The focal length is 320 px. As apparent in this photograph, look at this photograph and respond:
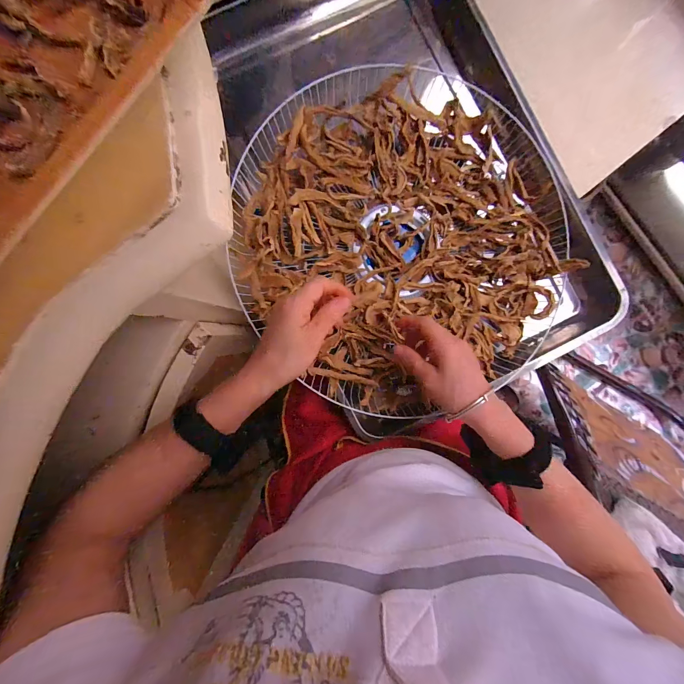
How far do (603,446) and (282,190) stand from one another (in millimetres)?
669

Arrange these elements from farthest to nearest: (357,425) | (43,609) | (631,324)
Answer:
(631,324) → (357,425) → (43,609)

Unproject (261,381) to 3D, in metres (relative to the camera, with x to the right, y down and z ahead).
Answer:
(-0.070, 0.035, 0.282)

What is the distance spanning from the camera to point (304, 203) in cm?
40.8

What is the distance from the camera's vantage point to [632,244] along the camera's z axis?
0.869 meters

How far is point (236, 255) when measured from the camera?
1.235 ft

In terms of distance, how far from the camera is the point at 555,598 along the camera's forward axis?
15.7 cm

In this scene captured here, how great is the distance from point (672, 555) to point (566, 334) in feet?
1.185

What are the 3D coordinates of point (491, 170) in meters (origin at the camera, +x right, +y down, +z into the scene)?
(0.207, -0.238, 0.447)

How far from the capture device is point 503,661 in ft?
0.452

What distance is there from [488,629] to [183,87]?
0.298 meters

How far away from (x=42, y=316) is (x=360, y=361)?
0.302 meters

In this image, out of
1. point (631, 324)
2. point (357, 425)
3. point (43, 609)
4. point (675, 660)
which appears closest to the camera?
point (675, 660)

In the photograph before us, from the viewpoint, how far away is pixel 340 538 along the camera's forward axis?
0.186 meters

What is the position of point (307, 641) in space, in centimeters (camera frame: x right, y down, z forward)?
(-1.6, 14.1, 15.1)

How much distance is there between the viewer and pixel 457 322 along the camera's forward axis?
0.433 m

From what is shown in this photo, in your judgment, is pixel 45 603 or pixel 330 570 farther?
pixel 45 603

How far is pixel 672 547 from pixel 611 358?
1.845ft

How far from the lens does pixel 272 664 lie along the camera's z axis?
0.475ft

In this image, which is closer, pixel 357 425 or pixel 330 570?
pixel 330 570

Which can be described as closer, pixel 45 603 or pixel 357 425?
pixel 45 603

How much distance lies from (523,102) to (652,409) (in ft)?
3.034

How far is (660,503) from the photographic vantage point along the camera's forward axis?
0.531 m
